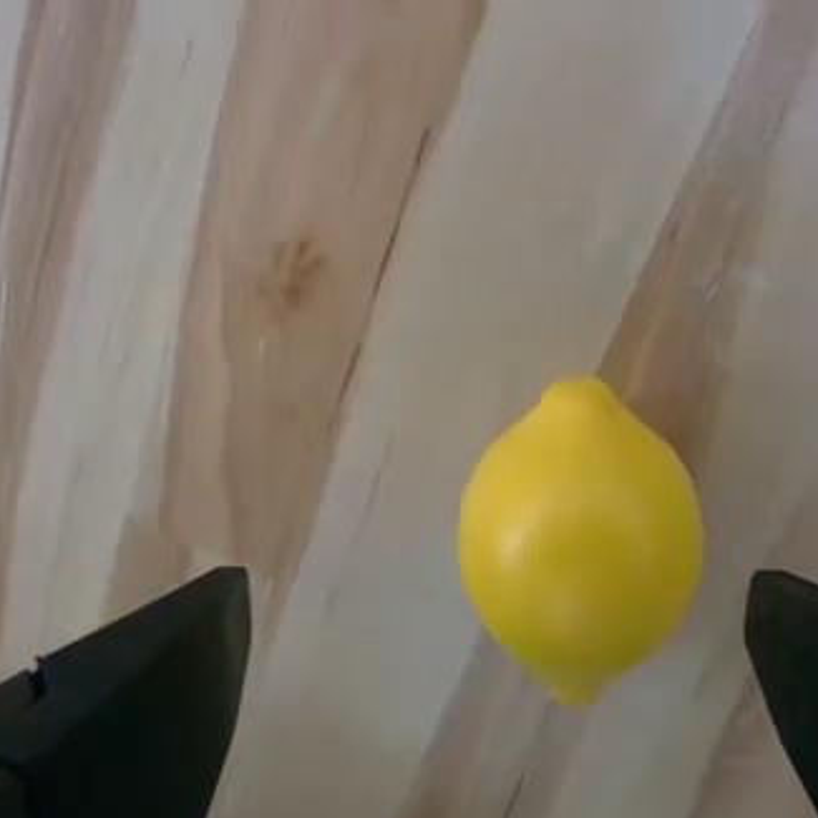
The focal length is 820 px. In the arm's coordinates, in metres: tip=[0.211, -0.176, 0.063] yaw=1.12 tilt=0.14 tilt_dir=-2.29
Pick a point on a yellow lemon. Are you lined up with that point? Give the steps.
Yellow lemon: pixel (580, 507)
Where the gripper would land: (513, 515)
Gap right in the picture ≈ 0.011 m
Gap up in the picture ≈ 0.002 m
Picture right, in the arm's axes = (cos(yaw), sin(yaw)) = (cos(1.12), sin(1.12)) = (0.436, 0.900)
Picture up, in the arm's axes = (-sin(yaw), cos(yaw)) = (-0.900, 0.436)
Move = gap right × picture right + gap up × picture up = 0.011 × (0.436, 0.900) + 0.002 × (-0.900, 0.436) = (0.003, 0.011) m
Goal = tip + move = (0.211, -0.176) + (0.003, 0.011) = (0.214, -0.165) m
Length of the move = √(0.003² + 0.011²) = 0.011 m
Lined up (within 0.02 m)? 0.011 < 0.02, so yes
